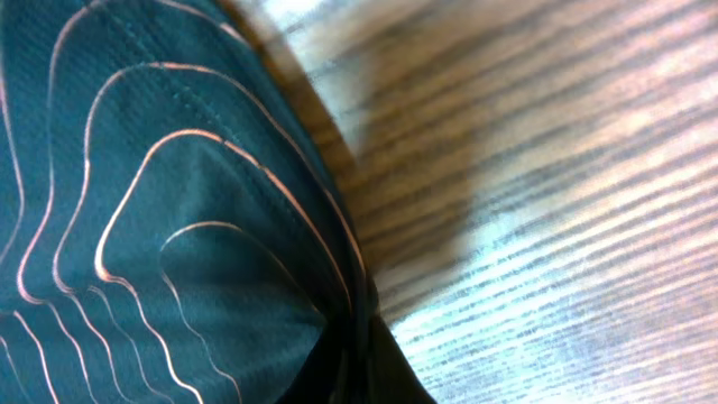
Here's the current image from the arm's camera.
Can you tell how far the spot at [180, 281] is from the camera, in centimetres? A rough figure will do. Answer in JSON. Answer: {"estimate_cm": 9}
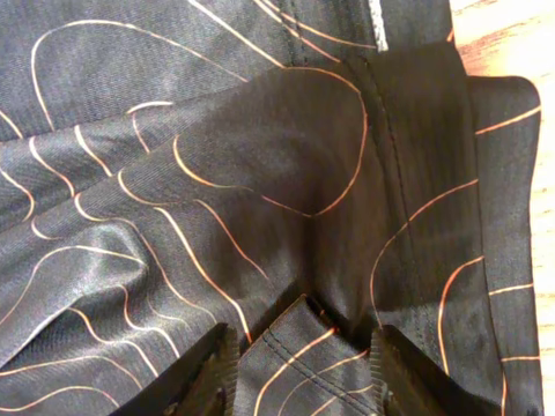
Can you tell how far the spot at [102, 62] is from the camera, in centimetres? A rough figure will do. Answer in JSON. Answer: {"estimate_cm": 10}
